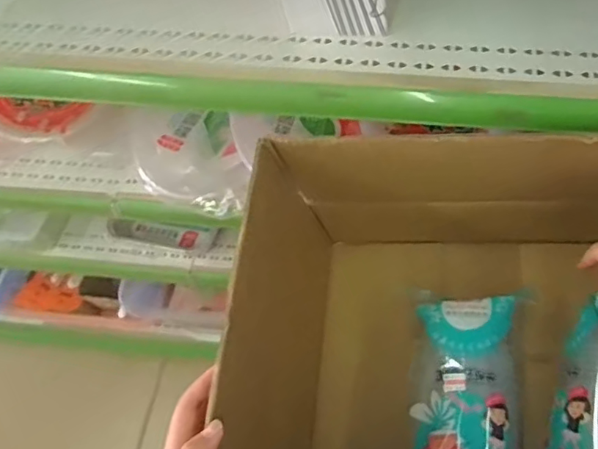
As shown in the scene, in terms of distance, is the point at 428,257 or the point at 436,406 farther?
the point at 428,257

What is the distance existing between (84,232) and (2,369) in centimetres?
111.7

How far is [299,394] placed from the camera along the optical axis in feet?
2.080

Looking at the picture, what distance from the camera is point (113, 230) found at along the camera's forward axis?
108.8 cm

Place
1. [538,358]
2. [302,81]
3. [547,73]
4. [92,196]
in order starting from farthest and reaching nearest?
[92,196]
[538,358]
[302,81]
[547,73]

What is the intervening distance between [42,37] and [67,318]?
99.6 cm

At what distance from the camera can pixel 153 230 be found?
112.7cm

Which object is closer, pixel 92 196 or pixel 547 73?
pixel 547 73

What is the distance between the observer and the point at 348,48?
0.511 m

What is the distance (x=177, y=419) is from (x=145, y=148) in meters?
0.479

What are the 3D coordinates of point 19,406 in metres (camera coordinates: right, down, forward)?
(-0.921, 0.604, 2.128)

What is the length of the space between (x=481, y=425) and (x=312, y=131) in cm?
45.3

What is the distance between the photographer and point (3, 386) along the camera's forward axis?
206.9 cm

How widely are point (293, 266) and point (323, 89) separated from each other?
0.201m

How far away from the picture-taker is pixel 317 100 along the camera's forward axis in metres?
0.501

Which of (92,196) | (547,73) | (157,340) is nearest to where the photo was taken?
(547,73)

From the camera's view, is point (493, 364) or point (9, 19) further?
point (9, 19)

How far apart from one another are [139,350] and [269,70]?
44.69 inches

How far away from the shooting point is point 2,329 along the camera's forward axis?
155.4 centimetres

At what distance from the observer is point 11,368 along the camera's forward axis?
2.095m

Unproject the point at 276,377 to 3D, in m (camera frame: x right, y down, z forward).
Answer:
(-0.019, 0.151, 0.578)

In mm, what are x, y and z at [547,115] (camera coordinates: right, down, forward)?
(217, -95, 447)

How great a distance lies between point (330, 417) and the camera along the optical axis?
0.651 metres
